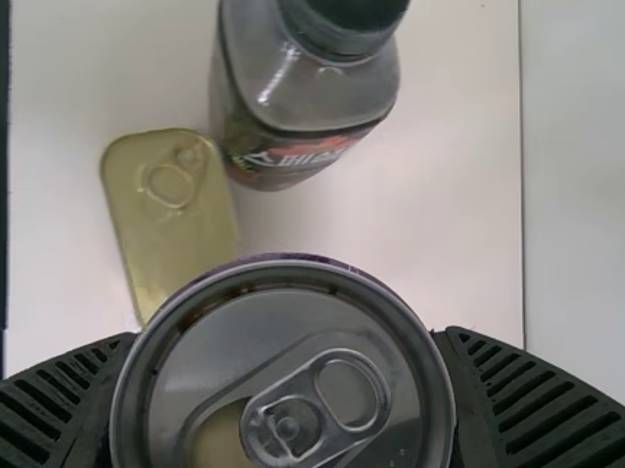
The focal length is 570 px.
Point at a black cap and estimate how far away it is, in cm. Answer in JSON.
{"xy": [343, 10], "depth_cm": 16.6}
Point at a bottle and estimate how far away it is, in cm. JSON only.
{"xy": [305, 72], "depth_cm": 19.1}
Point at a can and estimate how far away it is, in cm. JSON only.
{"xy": [282, 410], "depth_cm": 9.0}
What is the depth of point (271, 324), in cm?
9.3
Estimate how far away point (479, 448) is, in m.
0.084
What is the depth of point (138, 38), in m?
0.306
